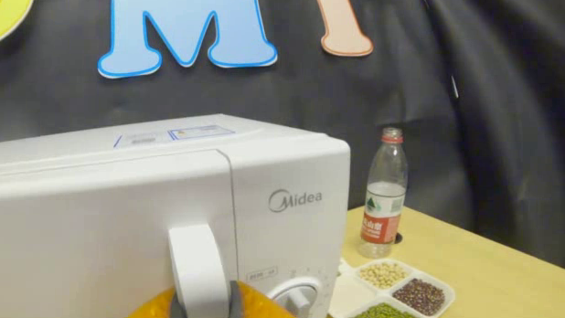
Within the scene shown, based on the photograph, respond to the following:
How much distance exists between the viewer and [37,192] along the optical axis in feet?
0.305

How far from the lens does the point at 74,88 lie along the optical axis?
1.310 feet

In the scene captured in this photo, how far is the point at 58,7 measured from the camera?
1.147ft

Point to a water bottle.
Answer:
(384, 193)

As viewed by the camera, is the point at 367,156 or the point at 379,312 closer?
the point at 379,312

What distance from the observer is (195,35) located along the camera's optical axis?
49.6 centimetres

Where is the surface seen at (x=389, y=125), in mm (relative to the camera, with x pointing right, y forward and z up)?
(288, 742, 96)

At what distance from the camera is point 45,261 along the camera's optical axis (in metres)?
0.098

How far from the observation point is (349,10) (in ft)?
2.266

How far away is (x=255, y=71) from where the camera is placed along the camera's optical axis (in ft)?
1.867

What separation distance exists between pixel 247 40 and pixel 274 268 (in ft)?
1.717

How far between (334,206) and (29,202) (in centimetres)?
16.5

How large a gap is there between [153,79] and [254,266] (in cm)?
44.8

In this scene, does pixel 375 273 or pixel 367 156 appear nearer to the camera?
pixel 375 273

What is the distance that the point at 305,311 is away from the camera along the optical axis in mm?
174

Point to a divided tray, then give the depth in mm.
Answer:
(393, 300), 340 mm

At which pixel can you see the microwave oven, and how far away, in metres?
[91,240], 0.109 metres

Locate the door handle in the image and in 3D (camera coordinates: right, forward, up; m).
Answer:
[197,286], at (-0.032, 0.107, -0.061)

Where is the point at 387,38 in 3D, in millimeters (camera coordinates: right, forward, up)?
(327, 752, 382)

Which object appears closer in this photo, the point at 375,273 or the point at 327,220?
the point at 327,220
